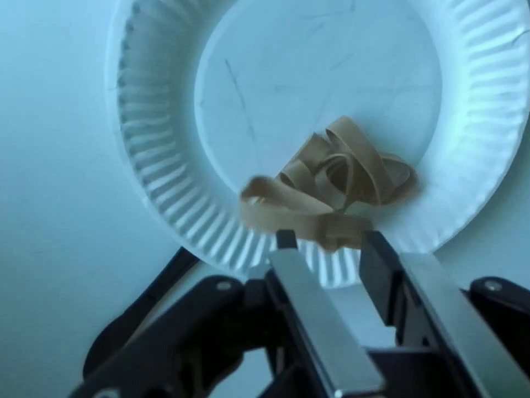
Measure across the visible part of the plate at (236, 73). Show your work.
Actual size: about 21.8 cm
Edge pixels: (118, 137), (521, 137)
Apparent size = 521 - 118 = 403 px
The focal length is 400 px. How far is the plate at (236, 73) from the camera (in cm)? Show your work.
Depth = focal length * actual size / apparent size = 400 * 21.8 / 403 = 21.6 cm
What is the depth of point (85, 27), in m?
0.215
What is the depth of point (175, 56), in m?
0.216
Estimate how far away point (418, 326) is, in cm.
11.6
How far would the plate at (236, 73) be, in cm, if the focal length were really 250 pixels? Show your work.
Depth = focal length * actual size / apparent size = 250 * 21.8 / 403 = 13.5 cm
